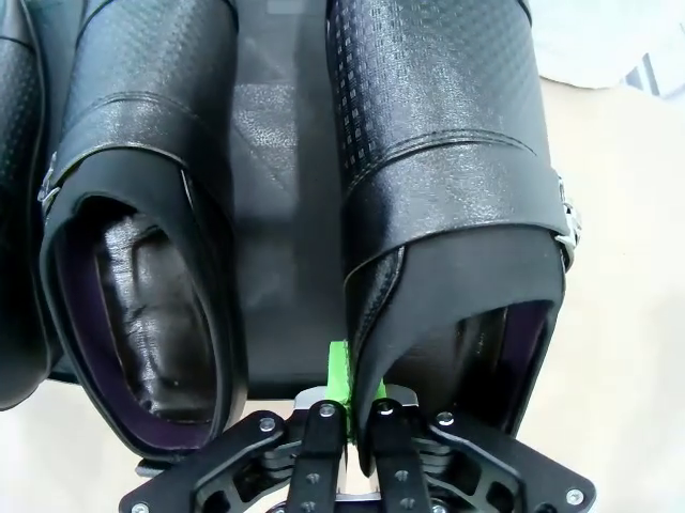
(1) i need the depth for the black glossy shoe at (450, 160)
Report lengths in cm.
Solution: 9.0 cm
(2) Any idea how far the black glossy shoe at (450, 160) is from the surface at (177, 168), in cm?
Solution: 7.9 cm
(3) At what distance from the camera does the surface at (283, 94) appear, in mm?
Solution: 186 mm
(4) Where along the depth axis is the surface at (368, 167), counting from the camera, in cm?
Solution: 10.0 cm
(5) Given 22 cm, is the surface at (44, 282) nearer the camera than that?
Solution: yes
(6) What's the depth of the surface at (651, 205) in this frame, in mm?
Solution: 335 mm
